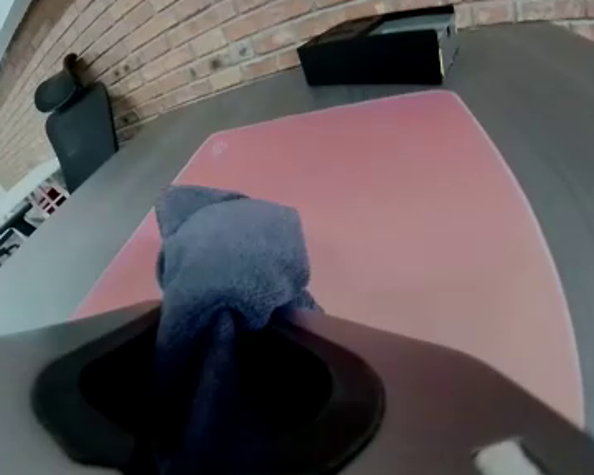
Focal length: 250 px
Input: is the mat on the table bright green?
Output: no, it's pink
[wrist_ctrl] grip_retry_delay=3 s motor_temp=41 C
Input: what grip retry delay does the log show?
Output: The grip retry delay is 3 s.
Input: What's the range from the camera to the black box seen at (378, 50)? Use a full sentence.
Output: By my estimate, the black box seen at (378, 50) is 0.327 meters from the camera.
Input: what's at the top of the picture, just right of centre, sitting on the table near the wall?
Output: It's a black box.
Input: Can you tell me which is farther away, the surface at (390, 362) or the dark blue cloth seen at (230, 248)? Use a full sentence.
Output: In this photo, of the surface at (390, 362) and the dark blue cloth seen at (230, 248), the more distant one is the dark blue cloth seen at (230, 248).
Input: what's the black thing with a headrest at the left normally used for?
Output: sitting on
